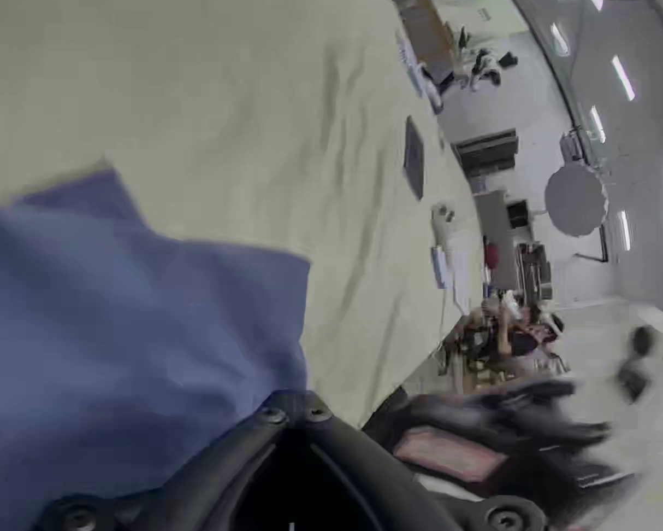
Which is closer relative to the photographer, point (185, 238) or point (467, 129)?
point (185, 238)

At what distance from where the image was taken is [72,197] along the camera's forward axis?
9.5 cm

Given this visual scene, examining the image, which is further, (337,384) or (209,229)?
(337,384)

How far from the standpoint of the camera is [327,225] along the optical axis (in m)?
0.268

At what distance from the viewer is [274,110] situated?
21.9 centimetres

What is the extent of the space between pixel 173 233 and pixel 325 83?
0.249 m

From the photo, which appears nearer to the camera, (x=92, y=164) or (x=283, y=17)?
(x=92, y=164)

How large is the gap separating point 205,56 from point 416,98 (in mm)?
712

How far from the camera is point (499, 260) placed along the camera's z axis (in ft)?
10.835

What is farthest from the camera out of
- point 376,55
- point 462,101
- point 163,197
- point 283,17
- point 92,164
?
point 462,101

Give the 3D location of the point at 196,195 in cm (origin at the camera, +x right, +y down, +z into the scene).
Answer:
(-7.2, -3.8, 15.4)

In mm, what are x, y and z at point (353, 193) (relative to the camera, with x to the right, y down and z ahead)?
(24, -75, 318)

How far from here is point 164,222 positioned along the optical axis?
0.136 m

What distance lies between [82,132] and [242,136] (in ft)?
0.346

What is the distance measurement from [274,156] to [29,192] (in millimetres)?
164

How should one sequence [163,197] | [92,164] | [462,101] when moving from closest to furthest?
[92,164] < [163,197] < [462,101]

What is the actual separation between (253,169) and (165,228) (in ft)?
0.262

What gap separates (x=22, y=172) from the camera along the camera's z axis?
0.075 m

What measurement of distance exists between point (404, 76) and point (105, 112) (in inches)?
28.85

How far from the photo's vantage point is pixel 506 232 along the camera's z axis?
10.953ft

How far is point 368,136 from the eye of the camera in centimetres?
37.5

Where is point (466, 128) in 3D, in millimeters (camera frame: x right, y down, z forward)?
(2216, -2142, 4412)

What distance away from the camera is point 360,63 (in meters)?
0.403
